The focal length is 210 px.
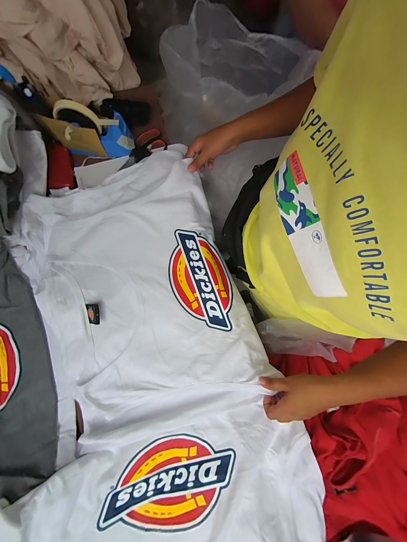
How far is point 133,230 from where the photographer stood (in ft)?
1.482

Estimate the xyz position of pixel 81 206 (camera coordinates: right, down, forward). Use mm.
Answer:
(-270, -142, 455)

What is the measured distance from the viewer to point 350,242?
0.590 ft

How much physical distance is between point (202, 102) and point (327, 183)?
60.9 centimetres

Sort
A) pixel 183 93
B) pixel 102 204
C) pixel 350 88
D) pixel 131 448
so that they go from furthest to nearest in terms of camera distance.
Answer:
1. pixel 183 93
2. pixel 102 204
3. pixel 131 448
4. pixel 350 88

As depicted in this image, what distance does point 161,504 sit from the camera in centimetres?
36.8

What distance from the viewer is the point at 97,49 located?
401 mm

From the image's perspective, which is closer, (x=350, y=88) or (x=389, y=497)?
(x=350, y=88)

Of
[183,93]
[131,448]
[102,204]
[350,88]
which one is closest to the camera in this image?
[350,88]

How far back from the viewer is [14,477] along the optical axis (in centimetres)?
32.6

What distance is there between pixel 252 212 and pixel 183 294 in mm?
217

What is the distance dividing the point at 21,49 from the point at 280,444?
33.88 inches

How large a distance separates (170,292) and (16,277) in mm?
304

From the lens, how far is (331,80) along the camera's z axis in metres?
0.181

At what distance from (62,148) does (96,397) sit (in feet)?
1.759

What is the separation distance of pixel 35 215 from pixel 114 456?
48.7 centimetres

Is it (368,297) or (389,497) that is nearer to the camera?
(368,297)

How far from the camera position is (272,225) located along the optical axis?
0.840 feet

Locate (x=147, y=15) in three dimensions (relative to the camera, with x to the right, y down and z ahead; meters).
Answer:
(-0.308, -1.408, 1.138)

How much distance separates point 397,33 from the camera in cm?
14.0

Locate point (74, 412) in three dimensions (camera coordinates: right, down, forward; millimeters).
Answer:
(-255, 280, 409)

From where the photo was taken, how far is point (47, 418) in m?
0.386

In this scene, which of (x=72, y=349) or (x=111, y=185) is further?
(x=111, y=185)
